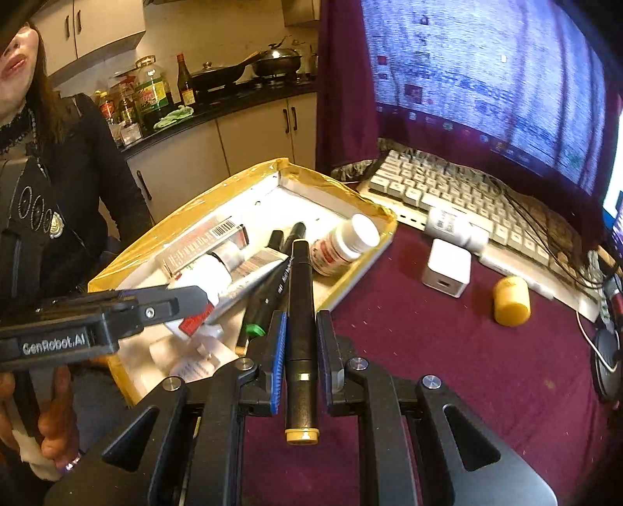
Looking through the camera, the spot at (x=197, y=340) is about 16.0 cm away.
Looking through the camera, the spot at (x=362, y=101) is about 27.1 cm away.
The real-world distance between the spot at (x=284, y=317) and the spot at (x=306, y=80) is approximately 152.5 cm.
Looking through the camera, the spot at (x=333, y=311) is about 20.4 cm away.
